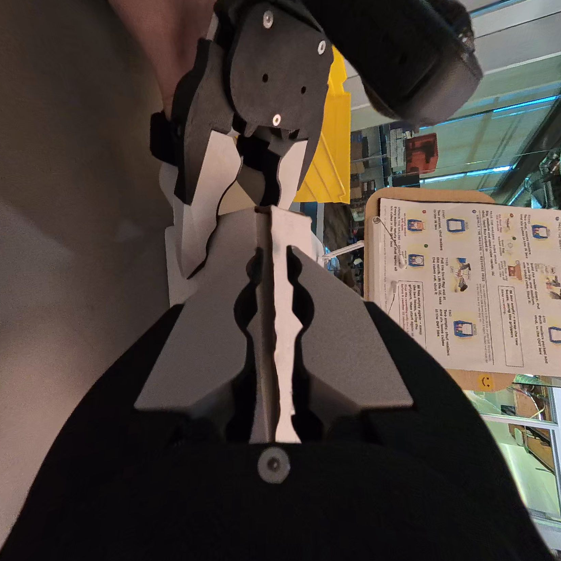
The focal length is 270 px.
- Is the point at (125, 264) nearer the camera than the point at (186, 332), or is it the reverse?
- The point at (186, 332).
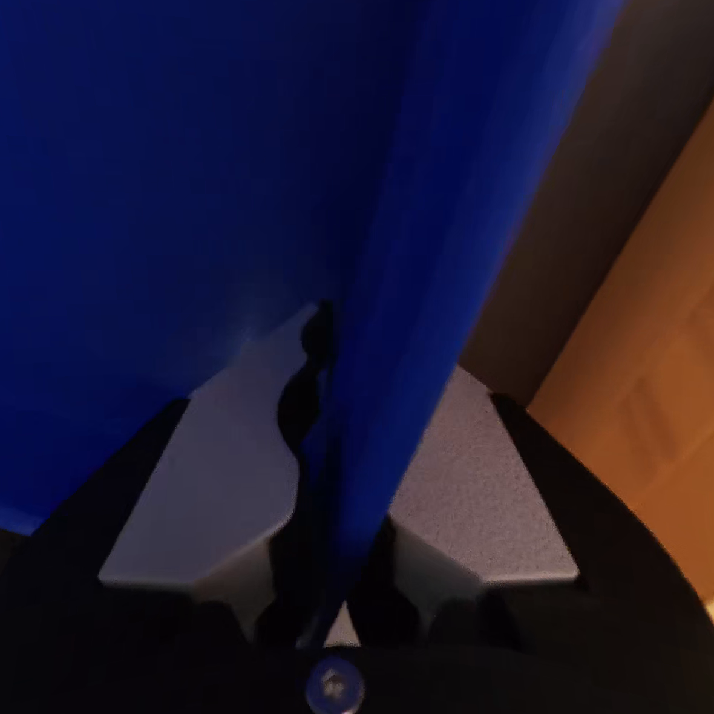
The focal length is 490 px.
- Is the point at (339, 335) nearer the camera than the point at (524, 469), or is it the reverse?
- The point at (524, 469).
